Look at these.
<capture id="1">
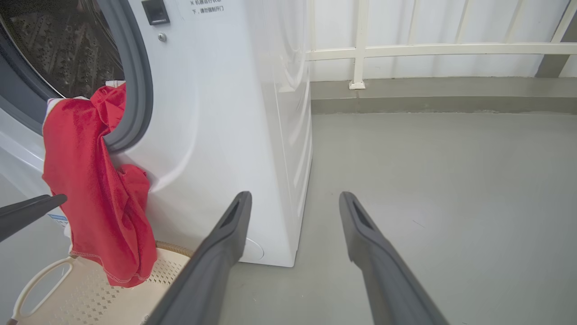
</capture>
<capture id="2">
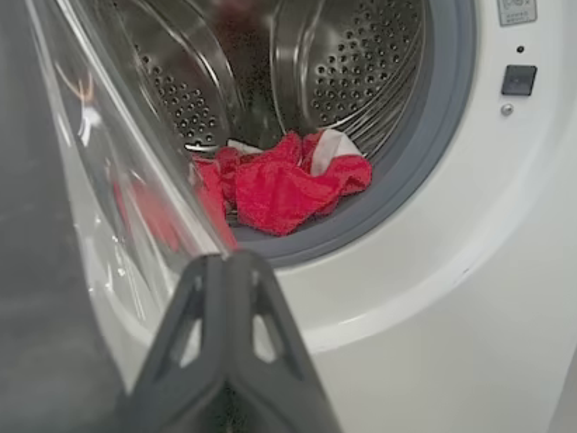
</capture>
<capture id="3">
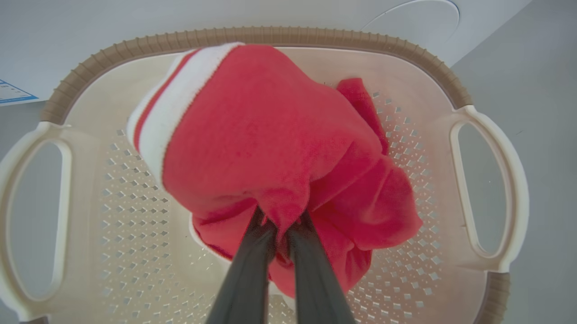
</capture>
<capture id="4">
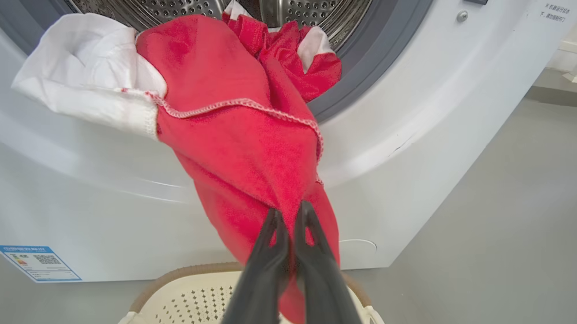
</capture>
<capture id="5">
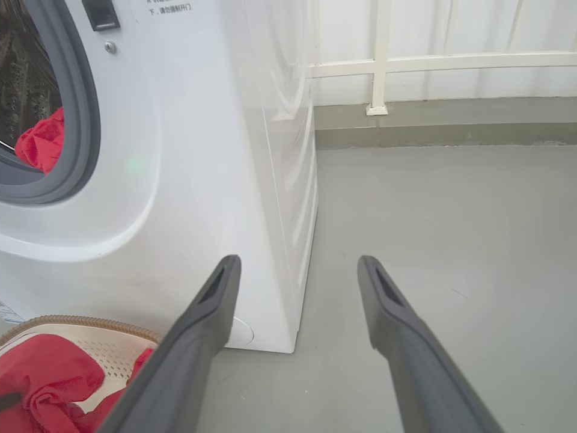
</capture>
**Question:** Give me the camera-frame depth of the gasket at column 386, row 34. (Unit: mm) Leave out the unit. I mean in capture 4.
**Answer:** 228

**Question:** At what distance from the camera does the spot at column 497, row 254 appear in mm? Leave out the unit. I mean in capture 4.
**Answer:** 581

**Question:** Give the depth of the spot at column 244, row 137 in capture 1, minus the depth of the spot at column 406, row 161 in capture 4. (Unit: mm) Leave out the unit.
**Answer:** -46

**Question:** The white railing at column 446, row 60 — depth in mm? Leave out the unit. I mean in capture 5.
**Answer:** 959

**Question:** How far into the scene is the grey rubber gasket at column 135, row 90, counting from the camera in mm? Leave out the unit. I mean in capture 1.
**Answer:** 261

